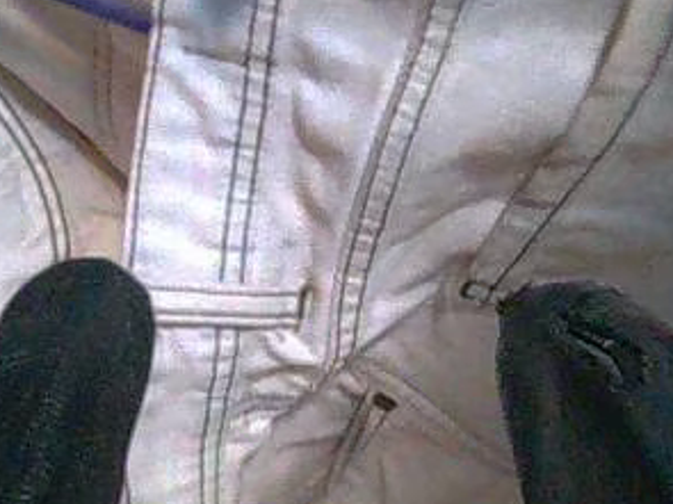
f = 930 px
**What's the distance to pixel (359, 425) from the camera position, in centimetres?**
I'd estimate 33.9 centimetres.

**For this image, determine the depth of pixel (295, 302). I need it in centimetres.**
It's about 27.8 centimetres away.

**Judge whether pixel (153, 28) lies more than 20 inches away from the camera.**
nope

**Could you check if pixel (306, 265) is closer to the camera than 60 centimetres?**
yep

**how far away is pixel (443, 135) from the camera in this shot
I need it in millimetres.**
It's 252 millimetres away.

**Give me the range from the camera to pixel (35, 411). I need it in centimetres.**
The camera is 7.0 centimetres from pixel (35, 411).

